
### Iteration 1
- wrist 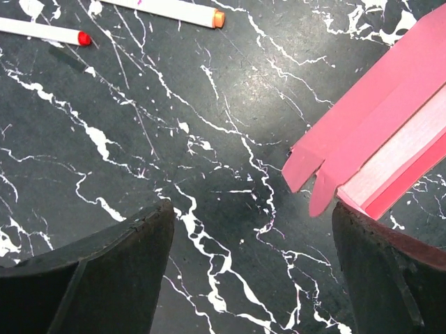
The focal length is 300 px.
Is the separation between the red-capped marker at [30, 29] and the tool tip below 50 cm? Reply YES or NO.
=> YES.

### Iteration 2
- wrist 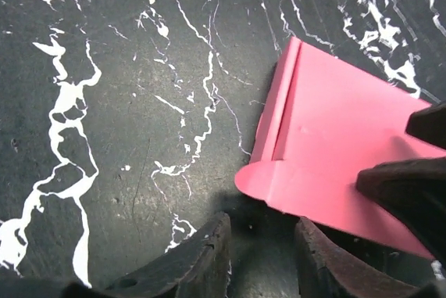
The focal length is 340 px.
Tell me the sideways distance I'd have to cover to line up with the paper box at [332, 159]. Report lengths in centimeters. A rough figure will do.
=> 3 cm right.
